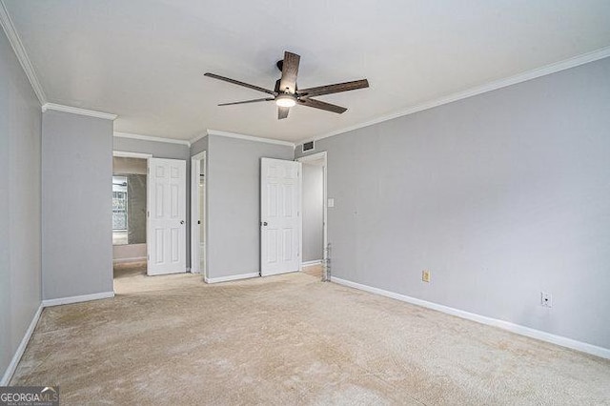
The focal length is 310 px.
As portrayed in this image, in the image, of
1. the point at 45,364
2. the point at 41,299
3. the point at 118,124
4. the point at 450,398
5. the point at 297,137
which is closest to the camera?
the point at 450,398

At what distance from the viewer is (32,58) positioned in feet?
8.63

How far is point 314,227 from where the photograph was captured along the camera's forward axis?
256 inches

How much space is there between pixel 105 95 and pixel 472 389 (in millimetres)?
4317

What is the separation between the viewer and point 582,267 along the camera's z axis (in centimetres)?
259

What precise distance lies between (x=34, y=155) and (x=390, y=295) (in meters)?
4.38

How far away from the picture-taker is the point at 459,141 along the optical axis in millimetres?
3428

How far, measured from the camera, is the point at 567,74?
269 centimetres

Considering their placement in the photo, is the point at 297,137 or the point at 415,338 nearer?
the point at 415,338

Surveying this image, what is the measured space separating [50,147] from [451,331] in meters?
4.93

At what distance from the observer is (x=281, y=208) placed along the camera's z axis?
5.61m

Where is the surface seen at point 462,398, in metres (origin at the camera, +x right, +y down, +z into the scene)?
(0.98, 1.22, 1.94)

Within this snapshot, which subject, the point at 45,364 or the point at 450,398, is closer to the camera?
the point at 450,398

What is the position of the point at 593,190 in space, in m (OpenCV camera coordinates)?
(2.34, -0.10, 2.54)

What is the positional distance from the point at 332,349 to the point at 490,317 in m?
1.72

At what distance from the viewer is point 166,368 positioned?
2.31m

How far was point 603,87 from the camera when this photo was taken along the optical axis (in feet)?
8.23

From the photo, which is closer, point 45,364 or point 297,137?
point 45,364

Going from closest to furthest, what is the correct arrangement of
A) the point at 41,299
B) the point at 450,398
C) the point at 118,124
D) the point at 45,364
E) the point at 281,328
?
1. the point at 450,398
2. the point at 45,364
3. the point at 281,328
4. the point at 41,299
5. the point at 118,124

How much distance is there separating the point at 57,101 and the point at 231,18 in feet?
9.48

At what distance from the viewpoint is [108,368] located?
2.31 m

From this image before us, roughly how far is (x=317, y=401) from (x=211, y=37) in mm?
2586

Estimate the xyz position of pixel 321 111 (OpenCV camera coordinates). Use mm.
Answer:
(215, -1173, 4035)
